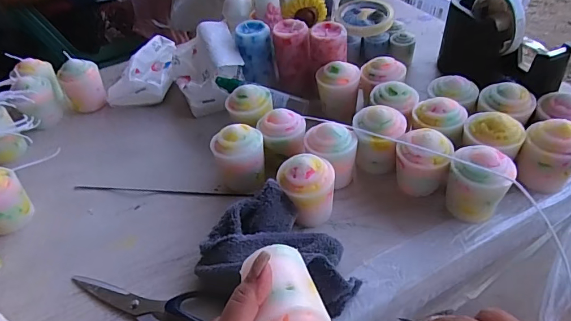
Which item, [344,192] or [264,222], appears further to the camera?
[344,192]

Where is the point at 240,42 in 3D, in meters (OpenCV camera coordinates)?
(-0.063, -0.166, 0.567)

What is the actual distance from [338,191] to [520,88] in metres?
0.232

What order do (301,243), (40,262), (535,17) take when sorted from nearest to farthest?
(301,243), (40,262), (535,17)

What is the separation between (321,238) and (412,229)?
4.19 inches

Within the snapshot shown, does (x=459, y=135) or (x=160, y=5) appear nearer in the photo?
(x=459, y=135)

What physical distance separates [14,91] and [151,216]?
0.273 meters

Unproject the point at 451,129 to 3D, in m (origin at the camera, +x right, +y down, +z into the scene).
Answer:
(0.183, -0.034, 0.442)

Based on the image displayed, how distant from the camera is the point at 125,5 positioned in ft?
4.406

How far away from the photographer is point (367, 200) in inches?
17.76

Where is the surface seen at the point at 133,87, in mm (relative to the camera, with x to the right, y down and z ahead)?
(-222, -106, 588)

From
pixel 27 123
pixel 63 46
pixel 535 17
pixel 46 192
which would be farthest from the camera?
pixel 535 17

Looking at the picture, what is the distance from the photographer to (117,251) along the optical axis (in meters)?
0.431

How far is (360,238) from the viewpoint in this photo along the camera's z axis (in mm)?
415

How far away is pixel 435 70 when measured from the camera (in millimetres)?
622

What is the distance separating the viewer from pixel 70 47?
50.36 inches

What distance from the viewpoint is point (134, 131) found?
567 mm

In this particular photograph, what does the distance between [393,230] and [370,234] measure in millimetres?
25

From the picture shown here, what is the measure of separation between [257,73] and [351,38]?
0.525ft

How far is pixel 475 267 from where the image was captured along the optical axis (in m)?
0.416

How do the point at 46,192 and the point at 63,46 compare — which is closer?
the point at 46,192

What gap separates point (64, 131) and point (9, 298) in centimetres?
24.3

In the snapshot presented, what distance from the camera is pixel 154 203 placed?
0.483 metres
